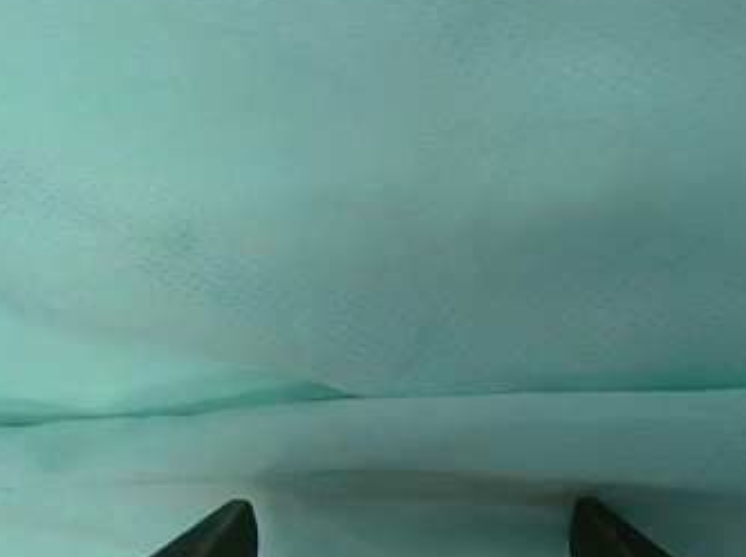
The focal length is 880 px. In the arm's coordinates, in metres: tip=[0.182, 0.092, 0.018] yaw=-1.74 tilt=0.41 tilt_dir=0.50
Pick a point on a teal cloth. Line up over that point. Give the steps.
Teal cloth: at (406, 206)
Where the gripper would land: (419, 503)
Error right in the picture: about -0.003 m
Error up in the picture: about 0.052 m
Picture right, in the arm's axes = (cos(yaw), sin(yaw)) = (cos(-1.74), sin(-1.74)) = (-0.168, -0.986)
Picture up, in the arm's axes = (-sin(yaw), cos(yaw)) = (0.986, -0.168)
Move = error right * picture right + error up * picture up = -0.003 * (-0.168, -0.986) + 0.052 * (0.986, -0.168) = (0.052, -0.006) m
Goal = tip + move = (0.182, 0.092) + (0.052, -0.006) = (0.234, 0.086) m
Distance to move = sqrt(0.052^2 + (-0.006)^2) = 0.052 m
Already lined up (within 0.02 m)? 0.052 >= 0.02, so no
